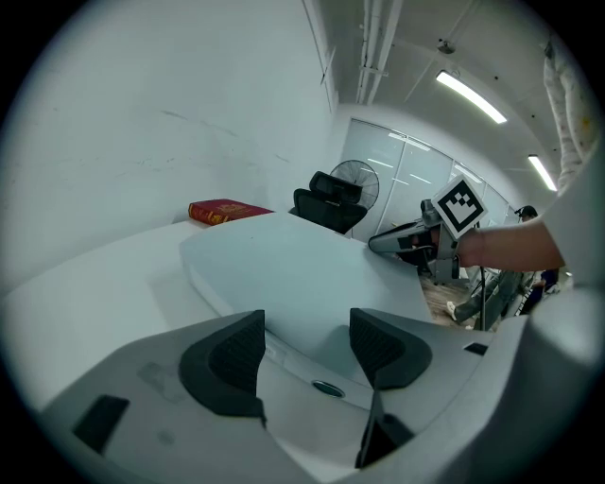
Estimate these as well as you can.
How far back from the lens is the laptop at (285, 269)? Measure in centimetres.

13.4 cm.

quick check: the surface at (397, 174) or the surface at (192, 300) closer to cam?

The surface at (192, 300).

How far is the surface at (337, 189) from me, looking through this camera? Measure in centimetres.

78.6 cm.

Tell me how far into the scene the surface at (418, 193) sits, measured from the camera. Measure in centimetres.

210.7 cm.

